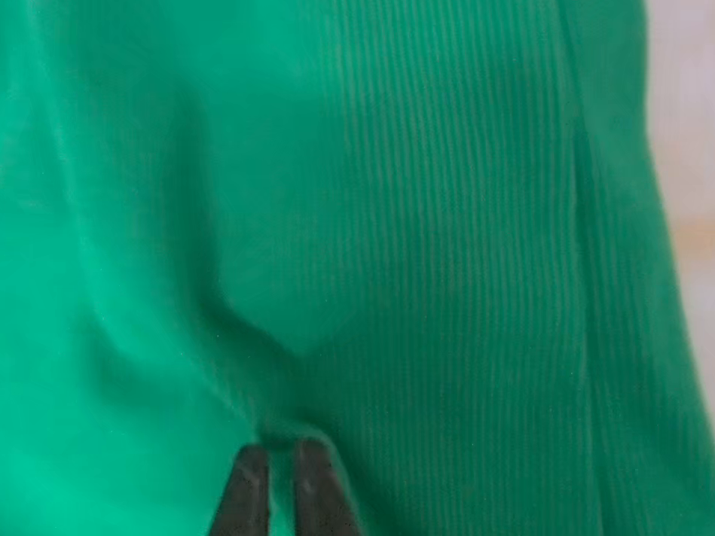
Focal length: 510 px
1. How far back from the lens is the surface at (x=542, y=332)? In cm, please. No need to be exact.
10 centimeters
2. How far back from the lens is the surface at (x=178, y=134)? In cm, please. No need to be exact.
9 centimeters
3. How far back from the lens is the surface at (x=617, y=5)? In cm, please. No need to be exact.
10 centimeters
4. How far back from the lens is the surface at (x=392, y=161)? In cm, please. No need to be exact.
10 centimeters
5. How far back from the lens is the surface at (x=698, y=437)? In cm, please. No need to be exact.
11 centimeters
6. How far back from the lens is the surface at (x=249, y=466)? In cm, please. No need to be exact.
9 centimeters
